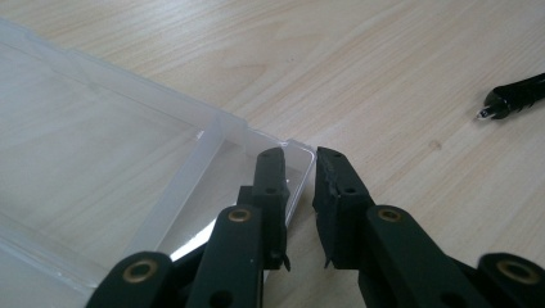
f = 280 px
[request] Tell me the distance from the camera to the point at (369, 286). (Unit: centimeters)
[reply] 7.0 cm
[request] Between the point at (482, 248) and the point at (458, 55), how much farther out is the latter (centimeters)?
[reply] 4.9 cm
[request] The point at (147, 42) is further than the point at (379, 202) by how much (centimeters)?
[reply] 3.5 cm
[request] Along the viewing direction, how far away is the point at (395, 175) (centimeters)?
[reply] 12.6 cm
[request] I need to know if the point at (397, 75) is closer than 8 cm to the camera. Write 1 for yes and 0 for no.
[reply] 0
[request] Distance of the point at (147, 42) relative to the point at (482, 248) (centimeters)?
[reply] 19.0 cm
[request] Estimate the distance that separates the point at (395, 175) and the point at (397, 75). (Unit: centimeters)
[reply] 6.1 cm
[request] Next, the distance between the point at (369, 286) and the point at (379, 202). (Unit: centimeters)
[reply] 5.6 cm
